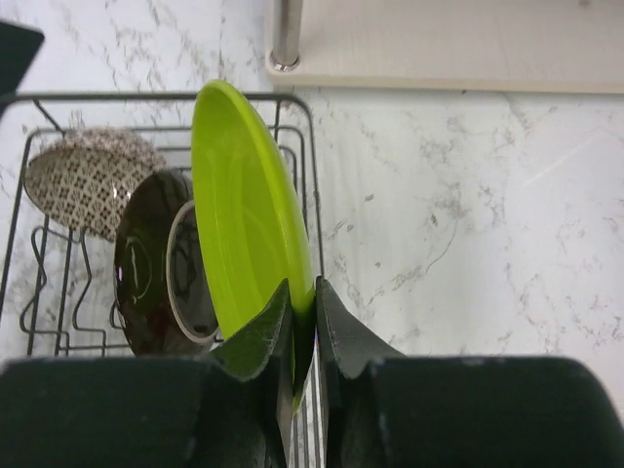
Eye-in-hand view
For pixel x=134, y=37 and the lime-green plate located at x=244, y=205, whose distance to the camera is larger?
pixel x=134, y=37
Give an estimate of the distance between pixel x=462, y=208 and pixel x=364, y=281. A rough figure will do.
around 0.14 m
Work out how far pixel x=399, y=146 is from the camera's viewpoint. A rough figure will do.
around 0.43 m
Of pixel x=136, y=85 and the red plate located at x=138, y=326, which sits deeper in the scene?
This photo doesn't show any red plate.
